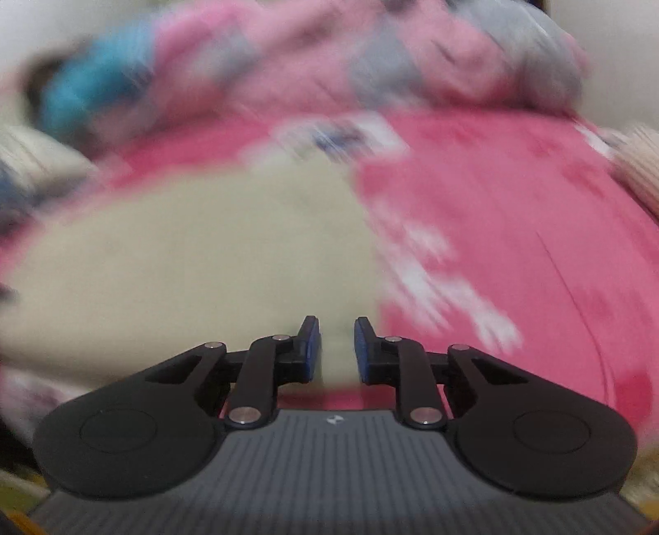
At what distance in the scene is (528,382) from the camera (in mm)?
61

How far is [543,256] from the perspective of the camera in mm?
200

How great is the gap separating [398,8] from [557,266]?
80.2 cm

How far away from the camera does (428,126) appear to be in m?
0.478

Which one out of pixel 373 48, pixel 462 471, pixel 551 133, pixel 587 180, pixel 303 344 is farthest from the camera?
pixel 373 48

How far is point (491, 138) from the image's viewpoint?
422 millimetres

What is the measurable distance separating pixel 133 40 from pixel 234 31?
0.271 meters

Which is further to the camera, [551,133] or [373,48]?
[373,48]

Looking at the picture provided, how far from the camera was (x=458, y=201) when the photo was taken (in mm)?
276

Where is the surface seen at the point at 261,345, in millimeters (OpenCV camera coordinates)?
(-23, 28, 91)

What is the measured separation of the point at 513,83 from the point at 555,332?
560 millimetres

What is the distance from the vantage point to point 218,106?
66.0cm

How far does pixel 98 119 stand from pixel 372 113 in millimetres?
734

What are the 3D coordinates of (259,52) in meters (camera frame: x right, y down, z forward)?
(-0.182, -0.490, 0.606)

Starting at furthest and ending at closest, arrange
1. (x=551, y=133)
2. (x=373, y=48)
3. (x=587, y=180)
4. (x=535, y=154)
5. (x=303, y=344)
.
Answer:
1. (x=373, y=48)
2. (x=551, y=133)
3. (x=535, y=154)
4. (x=587, y=180)
5. (x=303, y=344)

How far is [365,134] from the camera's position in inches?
18.47

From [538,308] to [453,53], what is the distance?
0.539 meters

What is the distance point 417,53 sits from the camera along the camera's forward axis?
18.95 inches

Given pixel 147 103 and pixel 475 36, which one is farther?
pixel 147 103

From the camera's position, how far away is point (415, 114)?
52.4cm

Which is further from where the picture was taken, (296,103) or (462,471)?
(296,103)

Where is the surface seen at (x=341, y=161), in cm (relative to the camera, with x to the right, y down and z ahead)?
(0.9, -12.5, 39.5)

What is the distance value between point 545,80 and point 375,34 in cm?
41.8
